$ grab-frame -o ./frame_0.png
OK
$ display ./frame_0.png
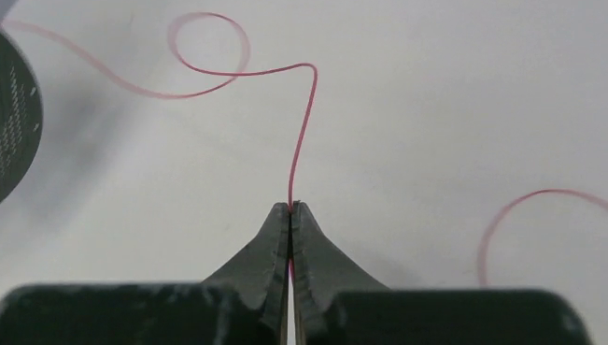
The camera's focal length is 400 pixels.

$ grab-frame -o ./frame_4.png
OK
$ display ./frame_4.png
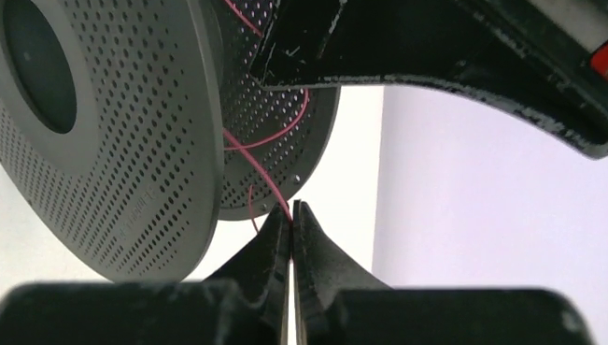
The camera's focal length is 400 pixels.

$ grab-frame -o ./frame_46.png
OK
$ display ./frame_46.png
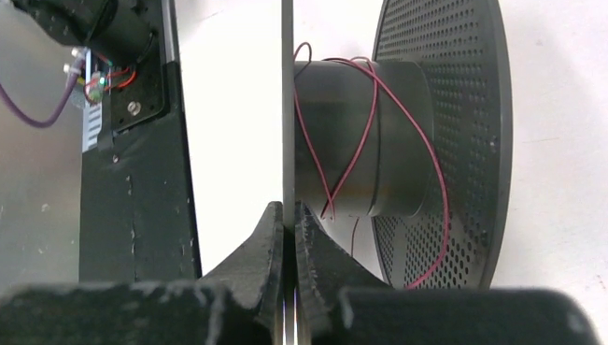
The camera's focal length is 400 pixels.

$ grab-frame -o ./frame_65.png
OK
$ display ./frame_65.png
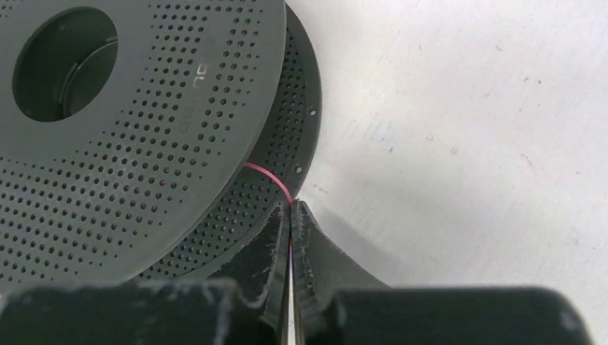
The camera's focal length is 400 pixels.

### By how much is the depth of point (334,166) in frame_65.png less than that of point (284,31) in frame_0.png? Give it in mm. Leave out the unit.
180

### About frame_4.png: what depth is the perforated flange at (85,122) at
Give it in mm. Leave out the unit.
141

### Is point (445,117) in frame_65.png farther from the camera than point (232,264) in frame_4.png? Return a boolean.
true

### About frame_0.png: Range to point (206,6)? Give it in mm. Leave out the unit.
426

